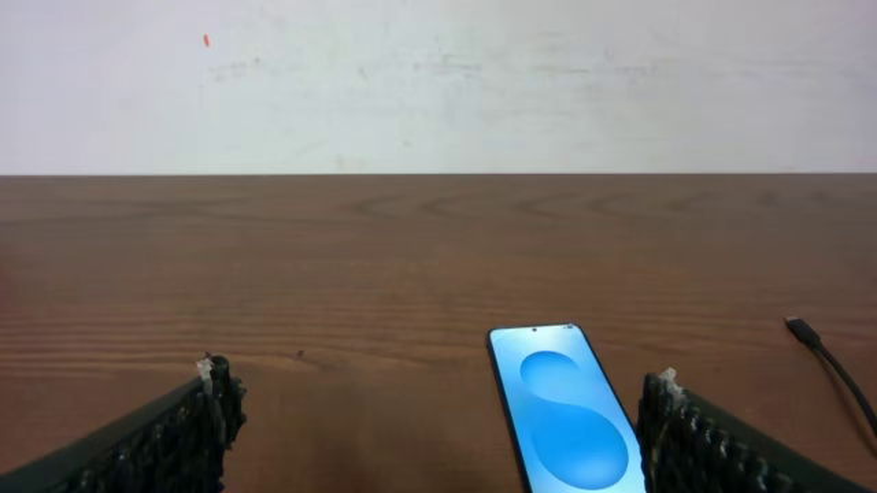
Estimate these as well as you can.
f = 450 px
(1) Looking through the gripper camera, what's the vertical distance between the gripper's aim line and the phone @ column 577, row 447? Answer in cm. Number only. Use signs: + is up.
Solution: -14.7
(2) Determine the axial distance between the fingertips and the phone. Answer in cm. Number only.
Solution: 11.0
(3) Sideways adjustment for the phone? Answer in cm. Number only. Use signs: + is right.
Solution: 8.0
